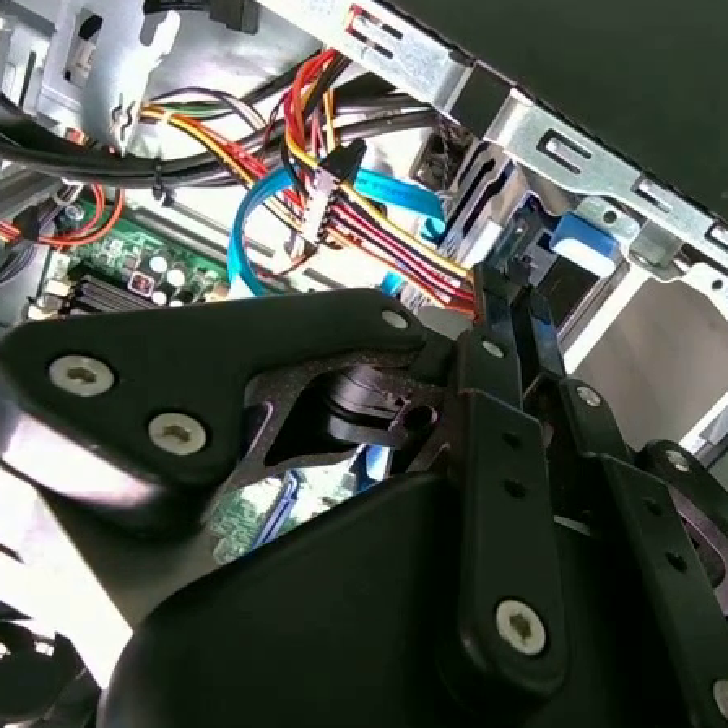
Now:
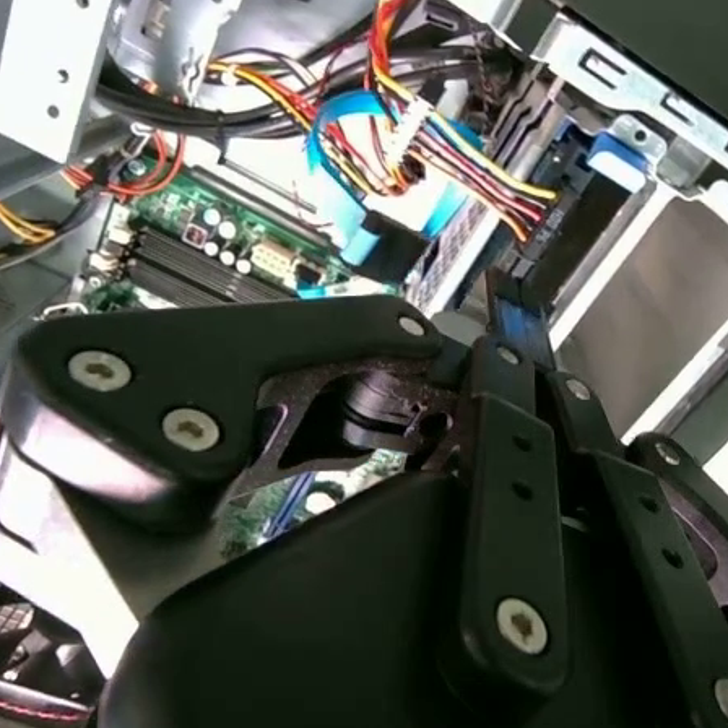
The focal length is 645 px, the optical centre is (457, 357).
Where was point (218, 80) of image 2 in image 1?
[155, 124]
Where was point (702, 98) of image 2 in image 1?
[676, 186]
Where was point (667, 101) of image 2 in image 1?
[638, 186]
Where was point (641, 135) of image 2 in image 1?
[610, 216]
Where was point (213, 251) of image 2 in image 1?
[162, 300]
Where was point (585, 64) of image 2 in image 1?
[545, 146]
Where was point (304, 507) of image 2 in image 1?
hidden
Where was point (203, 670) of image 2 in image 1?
on the gripper
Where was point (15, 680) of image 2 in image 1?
out of view
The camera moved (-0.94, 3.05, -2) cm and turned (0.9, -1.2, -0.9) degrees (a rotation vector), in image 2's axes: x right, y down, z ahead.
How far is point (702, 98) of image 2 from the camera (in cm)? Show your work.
Same point in image 1: (676, 186)
Lens distortion: small
Without the rotation = (676, 186) rotated by (-0.9, 1.2, 0.9) degrees = (693, 199)
Disparity in y = 199 - 98 = 101 px
Pixels from centre = 199 - 357 = -158 px
Depth = (focal length * move down - pixels from centre * move ahead) / disparity = (645 * 3.05 - (-158) * (-2)) / 101 = (1967.25 - 316) / 101 = 1651.25 / 101 = 16.3 cm
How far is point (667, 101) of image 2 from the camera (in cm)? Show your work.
Same point in image 1: (638, 186)
Lens distortion: small
Without the rotation = (638, 186) rotated by (-0.9, 1.2, 0.9) degrees = (655, 199)
Disparity in y = 199 - 101 = 98 px
Pixels from centre = 199 - 357 = -158 px
Depth = (focal length * move down - pixels from centre * move ahead) / disparity = (645 * 3.05 - (-158) * (-2)) / 98 = (1967.25 - 316) / 98 = 1651.25 / 98 = 16.8 cm
